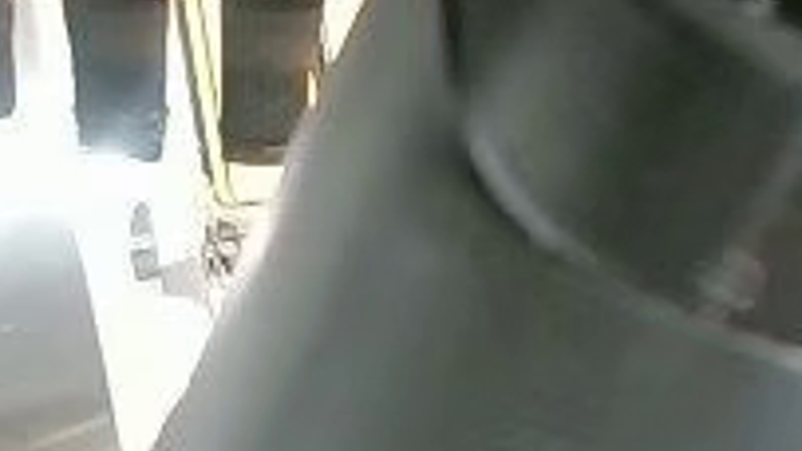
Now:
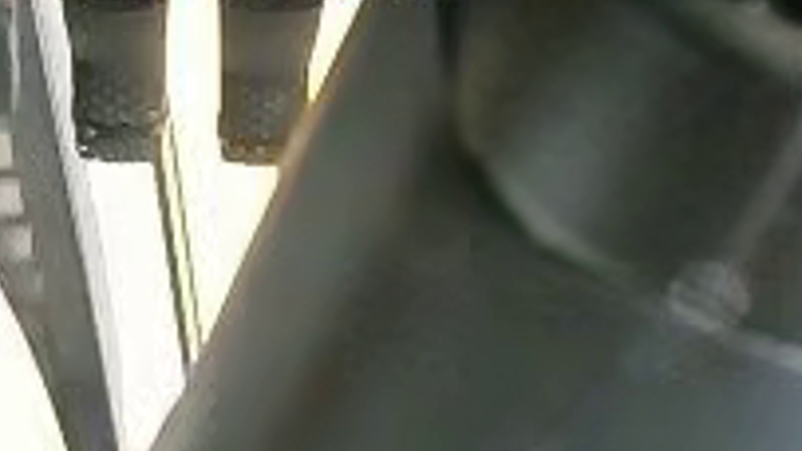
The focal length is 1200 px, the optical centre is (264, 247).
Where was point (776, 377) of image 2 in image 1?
on the gripper
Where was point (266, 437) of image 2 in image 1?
on the gripper
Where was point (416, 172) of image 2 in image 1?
on the gripper
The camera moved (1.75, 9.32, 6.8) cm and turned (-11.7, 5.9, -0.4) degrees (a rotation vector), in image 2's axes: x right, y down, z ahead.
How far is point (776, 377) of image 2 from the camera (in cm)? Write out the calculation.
In image 1: it moves with the camera, so can't triangulate
Depth ~ 5.3 cm
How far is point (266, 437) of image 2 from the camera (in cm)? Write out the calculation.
In image 1: it moves with the camera, so can't triangulate
Depth ~ 6.2 cm
